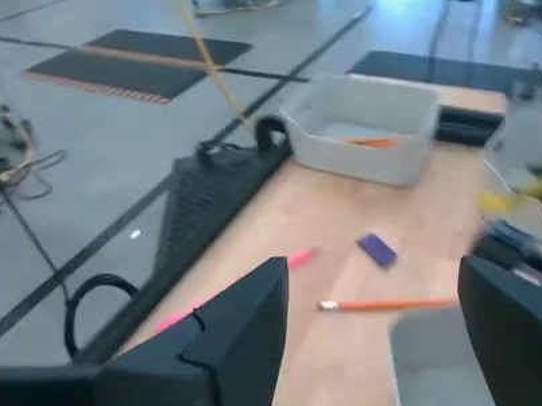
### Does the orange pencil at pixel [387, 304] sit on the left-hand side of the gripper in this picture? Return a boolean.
False

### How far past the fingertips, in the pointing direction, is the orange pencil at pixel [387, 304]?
Looks like 10.9 inches.

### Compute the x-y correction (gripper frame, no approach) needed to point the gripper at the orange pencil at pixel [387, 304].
Move 1.6 inches to the right and 7.4 inches down.

